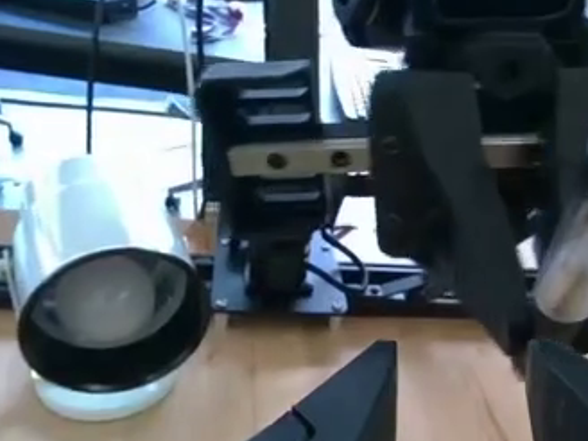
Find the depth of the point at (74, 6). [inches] Estimated at 35.1 in.
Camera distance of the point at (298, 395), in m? I'd estimate 0.486 m.
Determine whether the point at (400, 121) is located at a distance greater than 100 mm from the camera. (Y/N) Y
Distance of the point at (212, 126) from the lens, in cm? Close to 19.2 cm.
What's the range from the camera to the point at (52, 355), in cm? Approximately 37.9 cm.
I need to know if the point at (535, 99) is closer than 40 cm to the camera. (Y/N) Y
